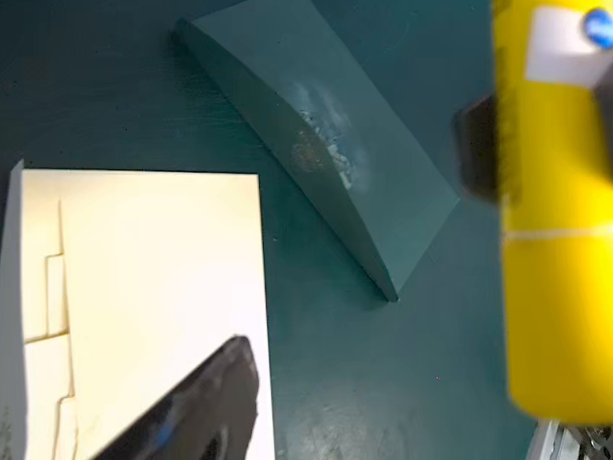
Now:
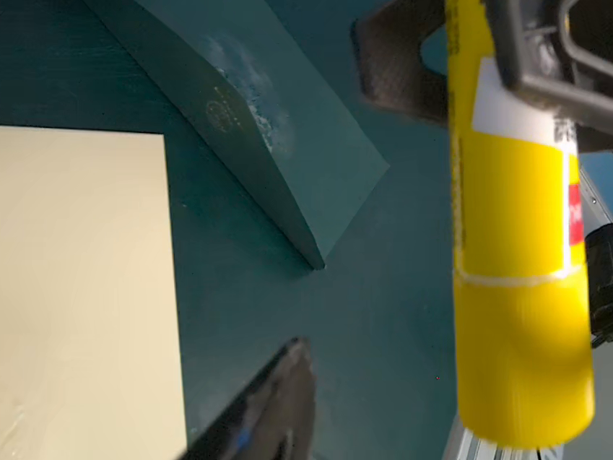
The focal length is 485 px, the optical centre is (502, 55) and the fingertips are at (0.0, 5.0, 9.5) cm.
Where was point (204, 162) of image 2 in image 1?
[291, 198]
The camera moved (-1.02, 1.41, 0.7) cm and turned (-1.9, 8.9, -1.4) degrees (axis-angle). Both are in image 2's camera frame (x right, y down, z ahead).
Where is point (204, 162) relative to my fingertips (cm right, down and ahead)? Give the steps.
In image 1: (291, 198)
Lens distortion: small, but non-square pixels can throw off triangulation
Depth: about 28.1 cm
Right of the camera: about -17.2 cm
Down from the camera: about 5.8 cm
From the fingertips = (right, down, depth) - fingertips = (-17.2, 5.8, 28.1) - (0.0, 5.0, 9.5) = (-17.2, 0.8, 18.6) cm
Between the fingers? no
